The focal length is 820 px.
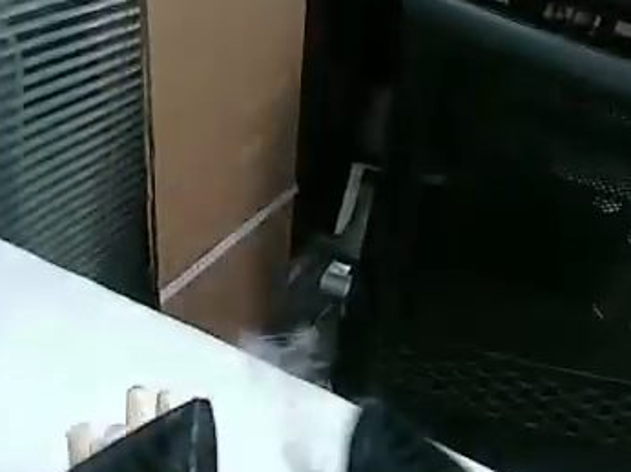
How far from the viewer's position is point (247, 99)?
4.407ft

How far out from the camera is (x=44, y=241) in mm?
1108

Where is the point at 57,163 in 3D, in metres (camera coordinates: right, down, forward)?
(-0.347, -0.098, 1.094)

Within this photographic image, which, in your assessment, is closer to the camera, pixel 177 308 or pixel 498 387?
pixel 498 387

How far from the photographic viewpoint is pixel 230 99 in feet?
4.242

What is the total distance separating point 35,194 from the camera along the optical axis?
1072 mm

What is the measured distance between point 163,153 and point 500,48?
0.717 m

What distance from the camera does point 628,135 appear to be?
49.0cm

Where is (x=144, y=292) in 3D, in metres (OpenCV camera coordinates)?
(-0.268, 0.088, 1.272)

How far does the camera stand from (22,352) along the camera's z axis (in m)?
0.448

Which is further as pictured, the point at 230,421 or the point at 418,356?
the point at 418,356

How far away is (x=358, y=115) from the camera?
1.935 m

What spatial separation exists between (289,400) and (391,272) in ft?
0.724

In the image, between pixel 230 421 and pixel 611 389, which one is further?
pixel 611 389

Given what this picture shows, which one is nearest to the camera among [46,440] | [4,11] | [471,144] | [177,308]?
[46,440]

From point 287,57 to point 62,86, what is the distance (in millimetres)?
485

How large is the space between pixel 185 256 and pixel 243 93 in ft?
0.912

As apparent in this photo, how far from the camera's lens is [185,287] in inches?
51.51

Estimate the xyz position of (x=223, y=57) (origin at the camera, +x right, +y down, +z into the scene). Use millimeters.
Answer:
(-137, -264, 1232)

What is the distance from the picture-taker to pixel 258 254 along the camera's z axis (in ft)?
5.132

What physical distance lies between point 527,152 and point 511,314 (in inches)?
5.92

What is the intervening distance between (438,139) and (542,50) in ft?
0.319

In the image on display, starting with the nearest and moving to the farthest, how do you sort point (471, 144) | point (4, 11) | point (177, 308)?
1. point (471, 144)
2. point (4, 11)
3. point (177, 308)
